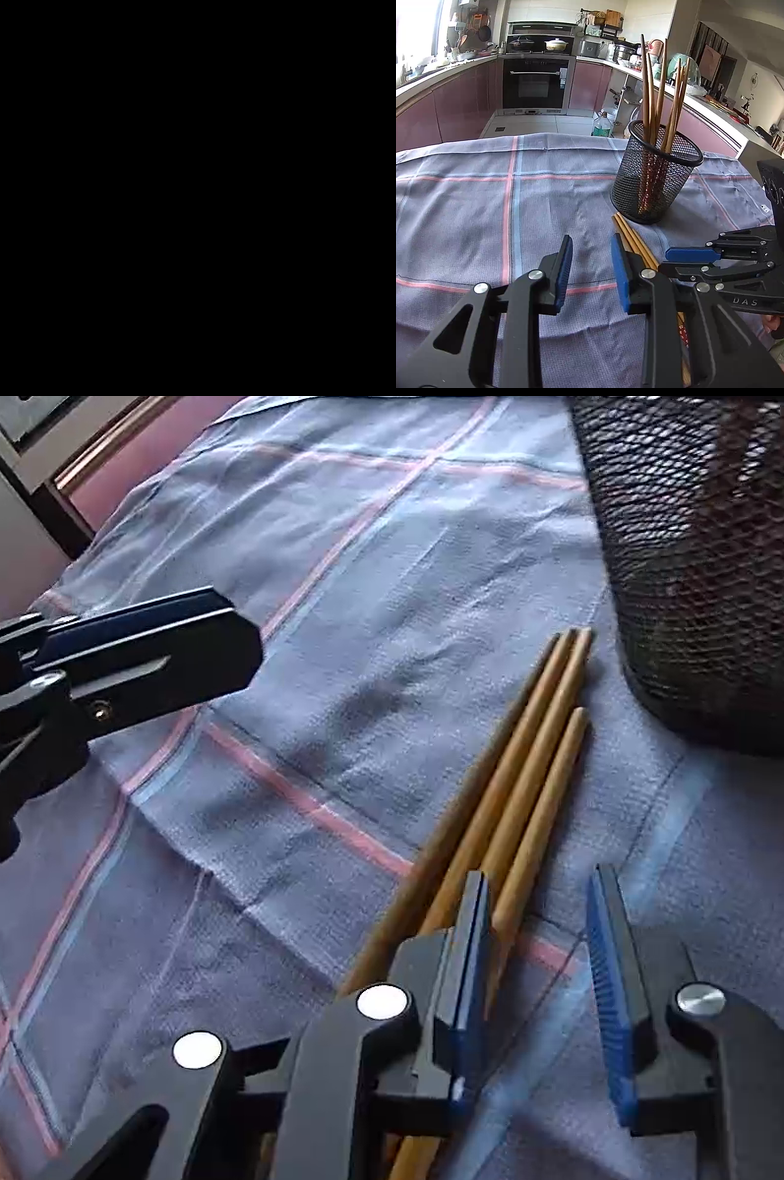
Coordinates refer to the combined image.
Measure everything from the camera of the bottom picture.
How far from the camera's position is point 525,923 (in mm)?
134

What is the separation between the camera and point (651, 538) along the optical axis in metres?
0.096

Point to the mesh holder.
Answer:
(755, 504)

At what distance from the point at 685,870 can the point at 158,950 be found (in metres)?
0.157

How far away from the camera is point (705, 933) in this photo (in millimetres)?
112

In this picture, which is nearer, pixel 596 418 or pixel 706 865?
pixel 596 418

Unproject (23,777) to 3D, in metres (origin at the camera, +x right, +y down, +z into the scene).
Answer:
(-0.069, 0.000, 0.097)

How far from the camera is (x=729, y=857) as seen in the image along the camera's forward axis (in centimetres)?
11.7

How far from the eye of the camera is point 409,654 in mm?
191

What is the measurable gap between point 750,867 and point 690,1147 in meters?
0.062

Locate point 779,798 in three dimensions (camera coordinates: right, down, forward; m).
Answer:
(0.087, 0.004, 0.117)

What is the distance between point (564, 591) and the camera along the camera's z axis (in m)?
0.176

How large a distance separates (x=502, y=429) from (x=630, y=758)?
0.618ft

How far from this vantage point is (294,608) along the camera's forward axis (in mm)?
234

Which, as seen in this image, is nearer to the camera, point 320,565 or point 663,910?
point 663,910

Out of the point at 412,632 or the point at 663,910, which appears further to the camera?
the point at 412,632

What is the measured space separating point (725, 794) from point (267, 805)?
0.131 metres

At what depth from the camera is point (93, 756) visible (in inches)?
9.75
